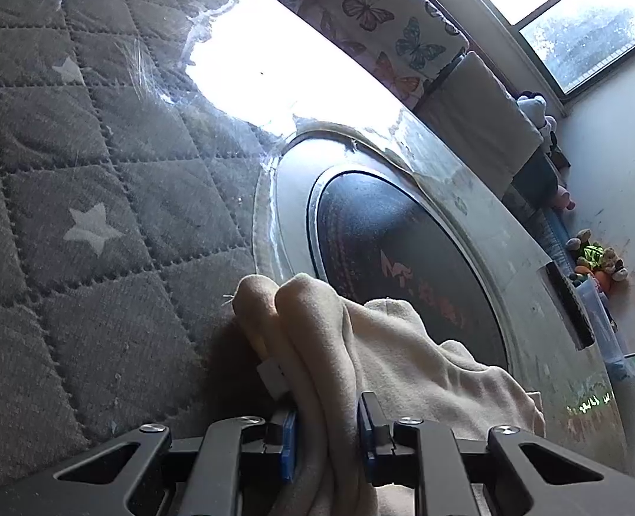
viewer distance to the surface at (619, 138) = 2.16 m
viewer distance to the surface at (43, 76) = 0.18 m
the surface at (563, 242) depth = 2.01 m
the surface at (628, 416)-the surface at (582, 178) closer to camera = the surface at (628, 416)
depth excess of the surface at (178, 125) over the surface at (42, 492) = 0.17 m
